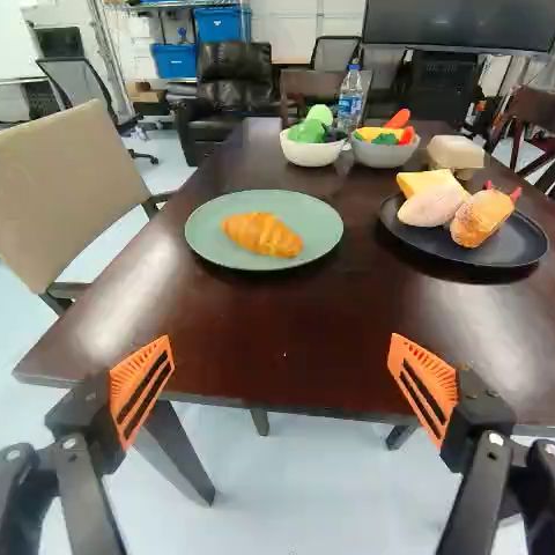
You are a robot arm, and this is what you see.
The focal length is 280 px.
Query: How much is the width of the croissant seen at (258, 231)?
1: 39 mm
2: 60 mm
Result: 2: 60 mm
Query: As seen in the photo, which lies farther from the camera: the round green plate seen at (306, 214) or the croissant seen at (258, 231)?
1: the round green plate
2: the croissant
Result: 1: the round green plate
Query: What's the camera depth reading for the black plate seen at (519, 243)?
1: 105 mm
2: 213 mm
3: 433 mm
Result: 3: 433 mm
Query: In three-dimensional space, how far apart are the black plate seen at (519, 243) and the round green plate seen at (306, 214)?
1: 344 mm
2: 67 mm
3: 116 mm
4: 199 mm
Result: 1: 344 mm
